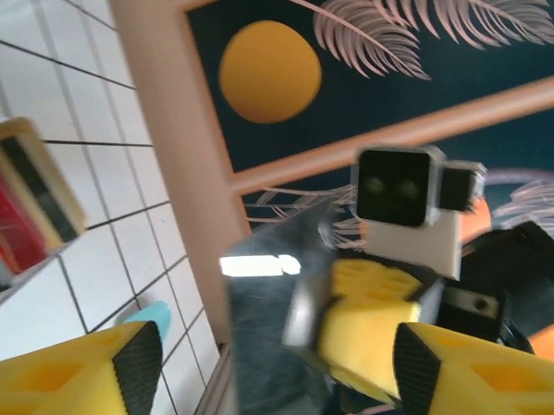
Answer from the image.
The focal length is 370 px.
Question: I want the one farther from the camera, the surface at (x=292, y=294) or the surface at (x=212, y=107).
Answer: The surface at (x=212, y=107).

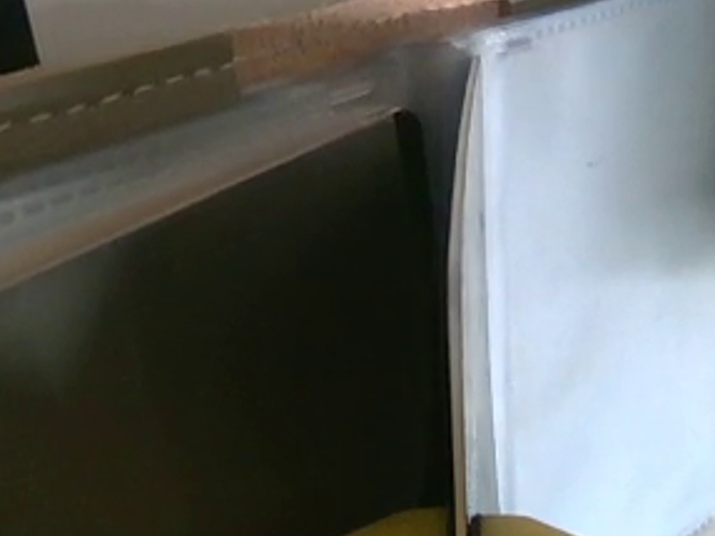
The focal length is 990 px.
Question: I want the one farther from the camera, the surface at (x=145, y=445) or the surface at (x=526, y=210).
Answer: The surface at (x=526, y=210).

